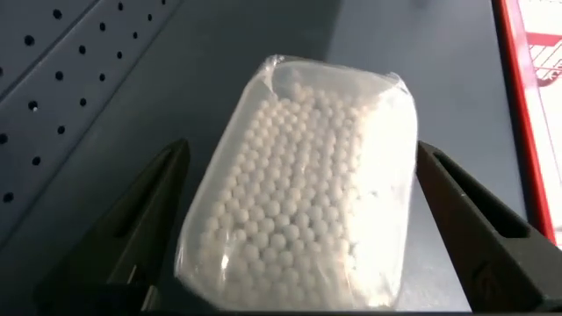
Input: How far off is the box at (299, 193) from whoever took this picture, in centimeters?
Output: Depth: 8.5 centimeters.
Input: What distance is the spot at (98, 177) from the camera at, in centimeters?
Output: Roughly 19.2 centimeters.
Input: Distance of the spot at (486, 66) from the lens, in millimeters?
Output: The depth is 225 millimeters.
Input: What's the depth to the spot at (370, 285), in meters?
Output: The spot at (370, 285) sits about 0.078 meters away.
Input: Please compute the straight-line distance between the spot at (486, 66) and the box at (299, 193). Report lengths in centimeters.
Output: It comes to 22.5 centimeters.
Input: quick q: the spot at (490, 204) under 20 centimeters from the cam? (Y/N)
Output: Y
